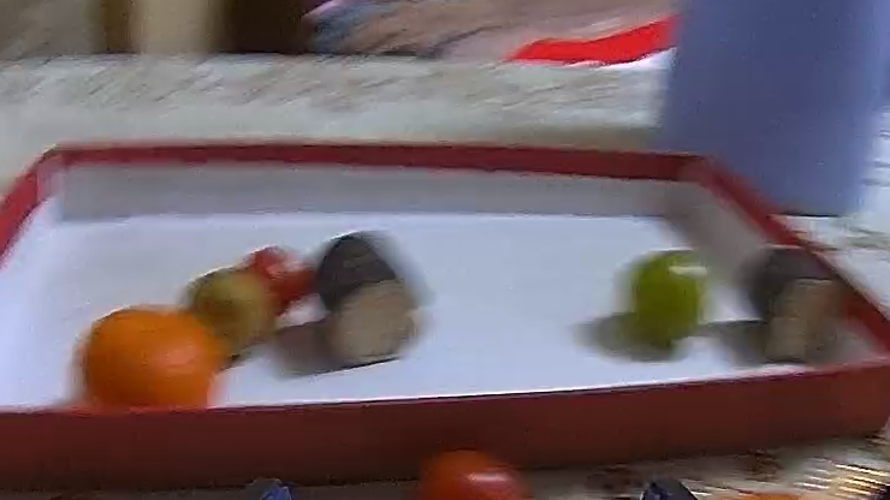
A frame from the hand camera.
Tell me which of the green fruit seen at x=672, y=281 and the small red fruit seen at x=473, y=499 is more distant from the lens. The green fruit
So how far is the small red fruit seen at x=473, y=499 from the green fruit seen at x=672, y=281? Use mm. 136mm
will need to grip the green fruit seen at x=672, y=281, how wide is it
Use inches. 1.1in
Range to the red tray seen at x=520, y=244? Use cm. 40.3cm
